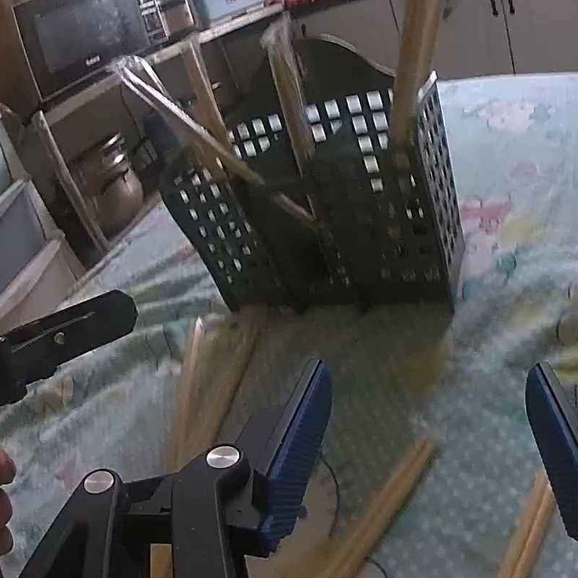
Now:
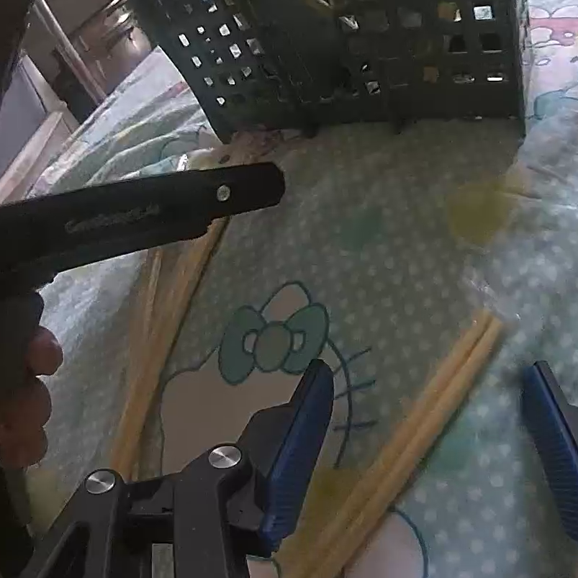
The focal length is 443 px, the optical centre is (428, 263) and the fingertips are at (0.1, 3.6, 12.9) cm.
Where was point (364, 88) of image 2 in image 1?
[339, 280]
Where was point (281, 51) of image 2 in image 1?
[278, 248]
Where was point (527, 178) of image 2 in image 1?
[453, 347]
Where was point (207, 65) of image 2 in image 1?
[220, 252]
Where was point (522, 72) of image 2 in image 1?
[450, 269]
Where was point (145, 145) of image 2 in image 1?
[164, 303]
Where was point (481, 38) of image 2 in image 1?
[419, 250]
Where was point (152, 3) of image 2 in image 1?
[178, 200]
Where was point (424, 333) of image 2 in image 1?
[384, 452]
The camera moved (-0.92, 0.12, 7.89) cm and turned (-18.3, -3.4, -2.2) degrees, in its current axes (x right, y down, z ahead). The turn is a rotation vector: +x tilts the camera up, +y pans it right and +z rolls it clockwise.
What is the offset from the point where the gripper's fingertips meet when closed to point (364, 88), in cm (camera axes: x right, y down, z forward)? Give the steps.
Same point in image 1: (339, 280)
Lens distortion: too large to triangulate
Estimated depth ≈ 18.7 cm
Right of the camera ≈ -2.9 cm
Down from the camera ≈ -7.9 cm
Offset = (right, down, depth) − fingertips = (-2.9, -7.9, 18.7) − (0.1, 3.6, 12.9) = (-3.0, -11.5, 5.8) cm
If I closed now, would that point be between the fingertips? no
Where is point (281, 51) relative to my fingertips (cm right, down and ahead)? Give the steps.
Same point in image 1: (278, 248)
Lens distortion: too large to triangulate
Estimated depth ≈ 17.4 cm
Right of the camera ≈ -6.6 cm
Down from the camera ≈ -9.5 cm
Offset = (right, down, depth) − fingertips = (-6.6, -9.5, 17.4) − (0.1, 3.6, 12.9) = (-6.7, -13.1, 4.5) cm
If I closed now, would that point be between the fingertips? no
